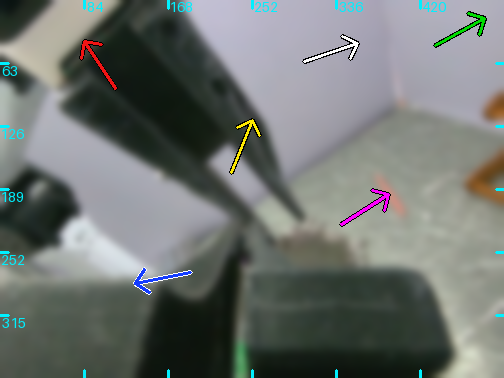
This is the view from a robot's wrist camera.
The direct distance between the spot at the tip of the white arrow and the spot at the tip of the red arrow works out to 781 mm.
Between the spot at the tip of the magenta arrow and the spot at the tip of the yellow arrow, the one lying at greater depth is the spot at the tip of the magenta arrow.
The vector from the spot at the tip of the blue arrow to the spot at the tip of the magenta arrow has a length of 694 mm.
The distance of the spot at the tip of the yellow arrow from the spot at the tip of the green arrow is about 632 mm.
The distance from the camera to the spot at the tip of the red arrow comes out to 138 mm.
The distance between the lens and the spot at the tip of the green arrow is 574 mm.
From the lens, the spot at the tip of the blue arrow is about 34 mm away.
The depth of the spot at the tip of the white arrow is 779 mm.
